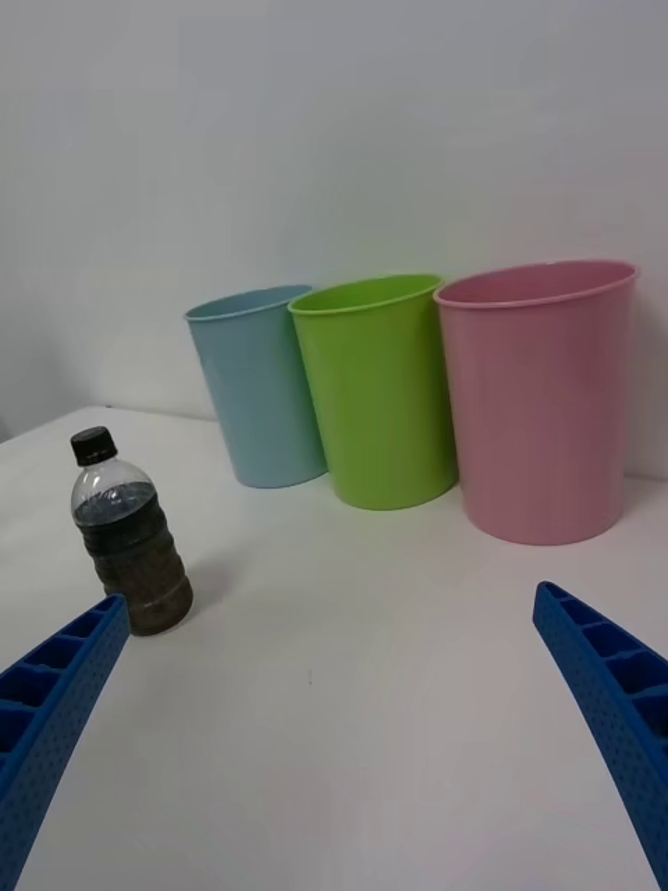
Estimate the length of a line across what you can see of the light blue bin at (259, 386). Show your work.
Real span: about 26.2 cm
Edge pixels: (246, 293), (277, 488)
Span in pixels = sqrt((277 - 246)^2 + (488 - 293)^2) = 197 px
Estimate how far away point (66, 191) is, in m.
0.932
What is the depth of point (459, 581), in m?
0.470
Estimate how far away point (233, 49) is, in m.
0.626
